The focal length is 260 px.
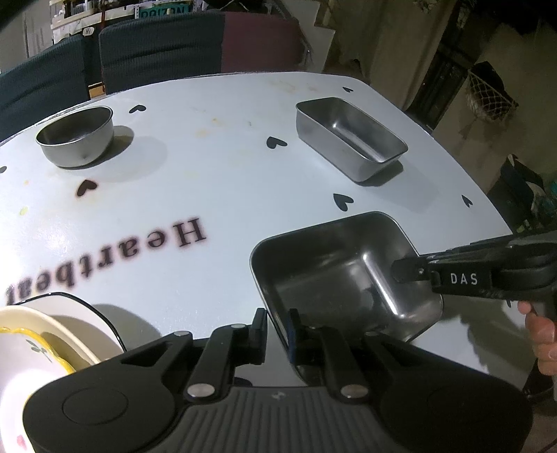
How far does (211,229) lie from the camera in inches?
8.87

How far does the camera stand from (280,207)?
0.254 m

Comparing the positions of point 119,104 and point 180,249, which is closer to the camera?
point 180,249

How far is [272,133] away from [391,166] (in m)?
0.176

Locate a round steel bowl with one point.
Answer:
[77, 136]

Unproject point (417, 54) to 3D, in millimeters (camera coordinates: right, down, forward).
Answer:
(1293, -1872, 1634)

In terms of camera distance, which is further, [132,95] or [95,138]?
[132,95]

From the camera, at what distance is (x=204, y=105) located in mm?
332

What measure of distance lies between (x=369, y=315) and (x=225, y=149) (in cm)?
23.6

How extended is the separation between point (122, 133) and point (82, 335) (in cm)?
26.6

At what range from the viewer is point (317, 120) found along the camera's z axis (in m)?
0.316

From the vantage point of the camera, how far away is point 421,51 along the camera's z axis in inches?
61.94

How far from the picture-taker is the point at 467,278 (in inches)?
5.16

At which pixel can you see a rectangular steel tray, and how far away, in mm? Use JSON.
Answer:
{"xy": [334, 272], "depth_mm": 206}

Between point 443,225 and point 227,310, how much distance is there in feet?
0.952

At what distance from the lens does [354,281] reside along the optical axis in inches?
8.05

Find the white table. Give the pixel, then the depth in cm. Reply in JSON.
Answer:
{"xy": [226, 157], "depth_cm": 27.8}

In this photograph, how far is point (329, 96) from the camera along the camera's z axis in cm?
42.8

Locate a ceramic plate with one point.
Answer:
[42,345]

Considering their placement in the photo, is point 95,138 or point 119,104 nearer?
point 95,138

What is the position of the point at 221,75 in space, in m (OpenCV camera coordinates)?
(-0.110, -0.344, 0.405)
